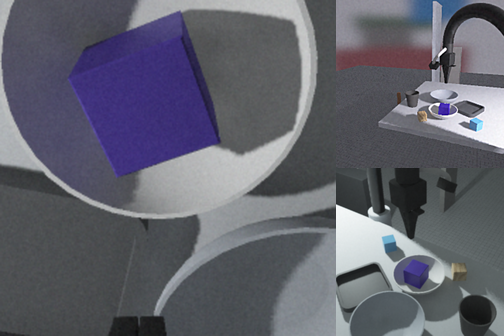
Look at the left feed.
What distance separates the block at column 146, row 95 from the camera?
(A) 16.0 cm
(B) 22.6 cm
(B)
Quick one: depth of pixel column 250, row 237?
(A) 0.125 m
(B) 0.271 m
(B)
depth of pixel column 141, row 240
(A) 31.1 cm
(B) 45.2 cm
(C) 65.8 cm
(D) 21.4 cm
(A)
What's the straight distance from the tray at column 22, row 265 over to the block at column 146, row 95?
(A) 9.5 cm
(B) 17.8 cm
(B)
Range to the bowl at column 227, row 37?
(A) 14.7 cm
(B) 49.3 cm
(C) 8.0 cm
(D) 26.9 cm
(D)
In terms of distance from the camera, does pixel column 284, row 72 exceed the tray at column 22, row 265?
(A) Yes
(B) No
(B)
